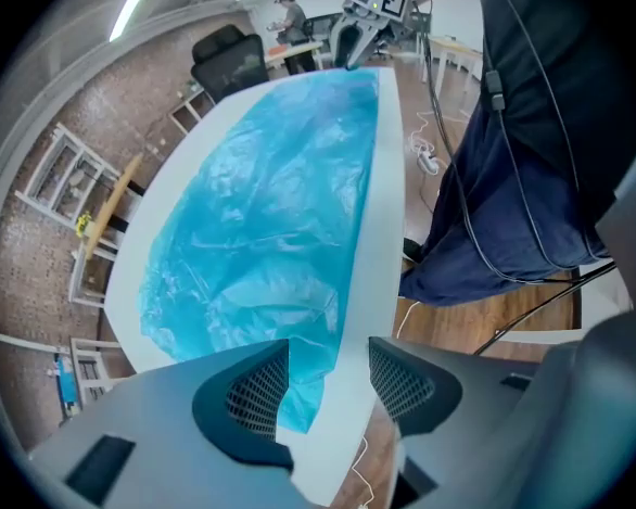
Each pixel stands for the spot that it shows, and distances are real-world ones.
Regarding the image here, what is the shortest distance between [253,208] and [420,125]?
6.335 ft

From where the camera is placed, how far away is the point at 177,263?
0.172 meters

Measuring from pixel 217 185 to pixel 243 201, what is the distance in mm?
74

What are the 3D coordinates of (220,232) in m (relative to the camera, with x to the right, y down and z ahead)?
(-0.109, -0.024, 0.169)

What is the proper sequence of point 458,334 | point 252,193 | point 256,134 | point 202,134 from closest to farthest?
point 252,193 < point 256,134 < point 202,134 < point 458,334

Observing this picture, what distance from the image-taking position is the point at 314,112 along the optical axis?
8.81 inches

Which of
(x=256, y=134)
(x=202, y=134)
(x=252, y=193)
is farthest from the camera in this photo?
(x=202, y=134)

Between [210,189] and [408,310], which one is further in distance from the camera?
[408,310]

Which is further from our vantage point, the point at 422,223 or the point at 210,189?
the point at 422,223

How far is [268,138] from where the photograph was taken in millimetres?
220

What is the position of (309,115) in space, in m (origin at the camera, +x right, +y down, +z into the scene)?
(-0.015, -0.228, 0.222)

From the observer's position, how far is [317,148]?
0.186 metres

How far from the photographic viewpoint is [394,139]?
0.167 meters

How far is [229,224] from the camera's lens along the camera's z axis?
6.70 inches

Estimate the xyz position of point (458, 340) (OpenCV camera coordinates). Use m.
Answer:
(0.839, 0.517, 0.725)

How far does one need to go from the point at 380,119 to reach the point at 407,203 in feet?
3.165

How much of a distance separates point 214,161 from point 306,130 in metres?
0.167

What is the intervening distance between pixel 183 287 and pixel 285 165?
0.610ft

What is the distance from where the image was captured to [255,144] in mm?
221

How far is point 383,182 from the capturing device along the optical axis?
149 mm

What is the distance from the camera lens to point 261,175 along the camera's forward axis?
188 mm

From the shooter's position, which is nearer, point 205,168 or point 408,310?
point 205,168

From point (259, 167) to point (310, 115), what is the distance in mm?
132
